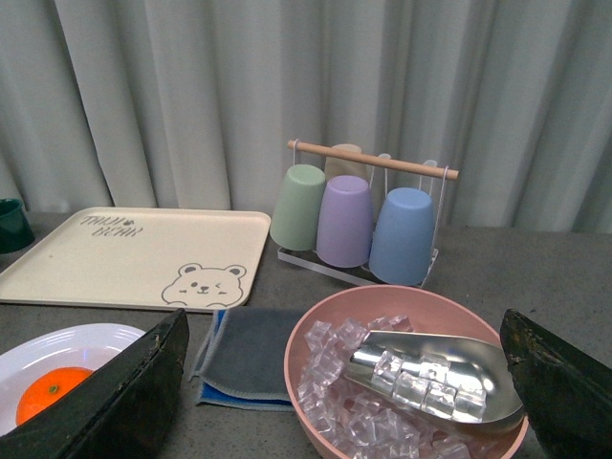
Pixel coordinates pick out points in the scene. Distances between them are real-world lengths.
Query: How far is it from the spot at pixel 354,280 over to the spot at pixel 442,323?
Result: ~18.5 cm
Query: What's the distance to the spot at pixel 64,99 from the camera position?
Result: 63.2 cm or so.
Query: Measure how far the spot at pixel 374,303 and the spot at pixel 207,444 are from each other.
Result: It's about 21.2 cm.
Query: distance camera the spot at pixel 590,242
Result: It's roughly 67.0 cm from the lens.
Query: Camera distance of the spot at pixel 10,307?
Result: 52.5 cm, roughly.
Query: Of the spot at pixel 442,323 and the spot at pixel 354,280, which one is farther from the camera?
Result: The spot at pixel 354,280 is further away.
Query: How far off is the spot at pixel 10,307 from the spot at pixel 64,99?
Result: About 34.4 cm.
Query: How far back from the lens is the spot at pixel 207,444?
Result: Roughly 35.6 cm from the viewpoint.
